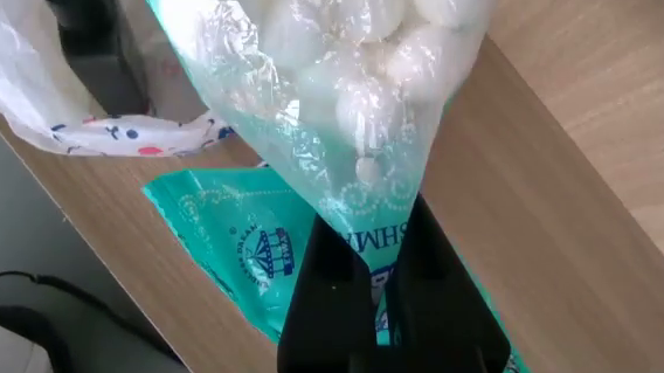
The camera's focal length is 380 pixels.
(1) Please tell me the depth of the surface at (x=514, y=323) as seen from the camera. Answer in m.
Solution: 0.42 m.
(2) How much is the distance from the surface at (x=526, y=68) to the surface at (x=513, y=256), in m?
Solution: 0.21 m.
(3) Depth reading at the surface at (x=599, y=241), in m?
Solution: 0.47 m.
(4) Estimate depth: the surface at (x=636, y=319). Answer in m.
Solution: 0.46 m.
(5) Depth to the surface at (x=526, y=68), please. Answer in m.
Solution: 0.42 m.
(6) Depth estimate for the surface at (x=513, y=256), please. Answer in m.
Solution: 0.44 m.
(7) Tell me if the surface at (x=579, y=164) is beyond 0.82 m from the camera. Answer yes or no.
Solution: No.
